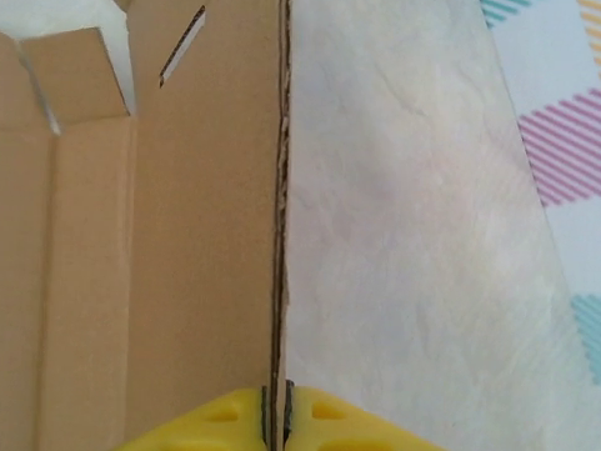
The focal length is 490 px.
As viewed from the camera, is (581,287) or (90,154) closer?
(90,154)

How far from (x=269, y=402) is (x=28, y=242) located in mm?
206

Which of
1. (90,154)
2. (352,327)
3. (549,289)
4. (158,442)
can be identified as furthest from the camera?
(549,289)

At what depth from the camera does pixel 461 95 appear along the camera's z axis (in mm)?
439

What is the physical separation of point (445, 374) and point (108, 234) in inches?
10.77

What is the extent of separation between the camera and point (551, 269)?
46.8 centimetres

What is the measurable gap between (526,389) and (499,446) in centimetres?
5.7

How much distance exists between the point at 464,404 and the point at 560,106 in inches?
10.44

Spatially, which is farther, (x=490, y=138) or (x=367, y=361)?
(x=490, y=138)

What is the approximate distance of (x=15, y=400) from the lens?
0.730 ft

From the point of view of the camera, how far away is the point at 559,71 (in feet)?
1.418

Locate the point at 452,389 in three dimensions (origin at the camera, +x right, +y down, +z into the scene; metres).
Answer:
(0.117, 0.127, 0.385)

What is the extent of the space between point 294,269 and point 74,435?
162mm

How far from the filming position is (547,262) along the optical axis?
1.532ft

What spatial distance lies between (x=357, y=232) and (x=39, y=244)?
0.210 metres

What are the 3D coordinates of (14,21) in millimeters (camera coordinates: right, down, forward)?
(-157, -112, 259)

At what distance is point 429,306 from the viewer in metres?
0.384

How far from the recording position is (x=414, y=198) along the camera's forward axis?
15.46 inches

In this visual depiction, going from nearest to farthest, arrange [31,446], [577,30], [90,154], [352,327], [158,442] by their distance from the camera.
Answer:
[158,442] → [31,446] → [90,154] → [352,327] → [577,30]

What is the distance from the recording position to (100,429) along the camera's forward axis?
0.756 ft

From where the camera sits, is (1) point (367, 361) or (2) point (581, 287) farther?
(2) point (581, 287)

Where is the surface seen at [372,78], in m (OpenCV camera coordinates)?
(0.056, -0.115, 0.389)

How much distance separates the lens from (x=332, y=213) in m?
0.350
